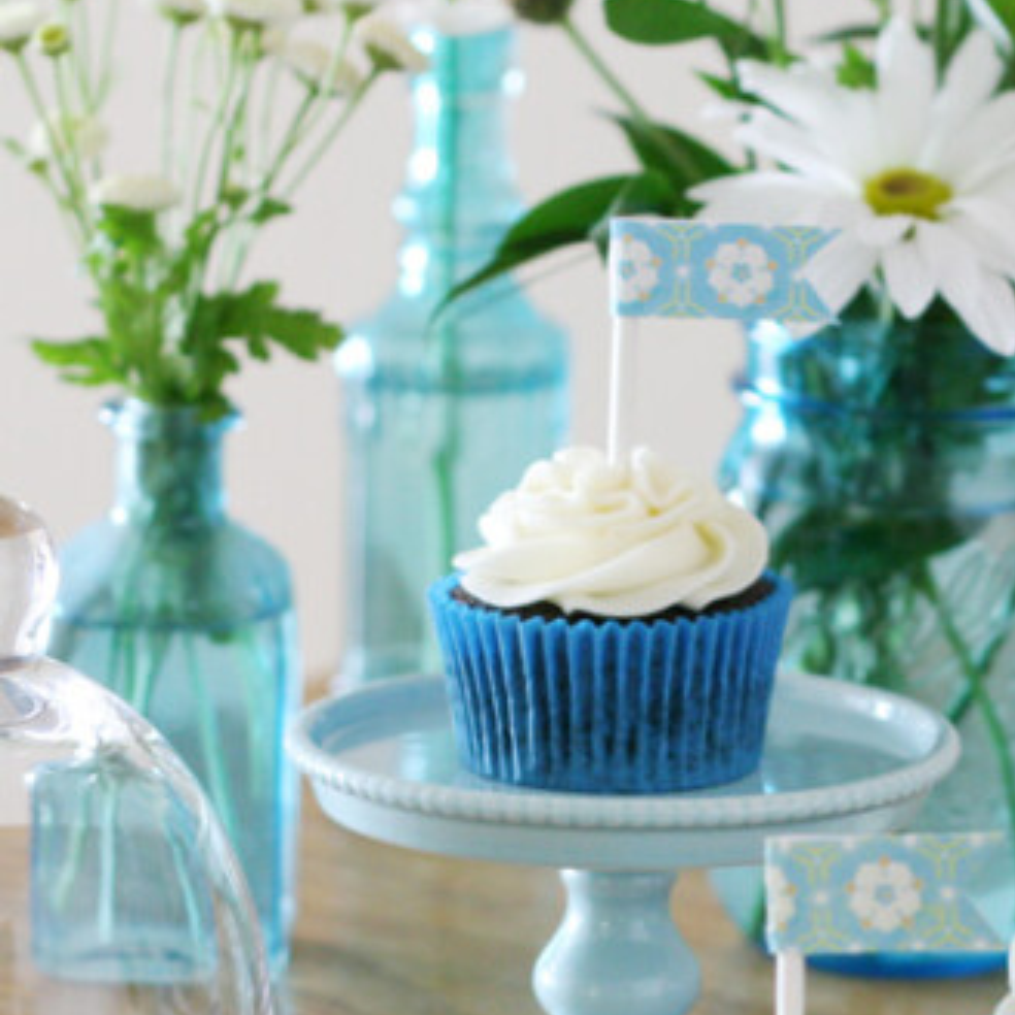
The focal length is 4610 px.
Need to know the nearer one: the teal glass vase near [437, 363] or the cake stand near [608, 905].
It's the cake stand.
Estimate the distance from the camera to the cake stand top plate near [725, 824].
It's roughly 901 millimeters from the lens.
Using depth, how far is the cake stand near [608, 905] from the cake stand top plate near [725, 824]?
I'd say 72 millimeters.
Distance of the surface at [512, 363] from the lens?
The depth is 1237 millimeters.
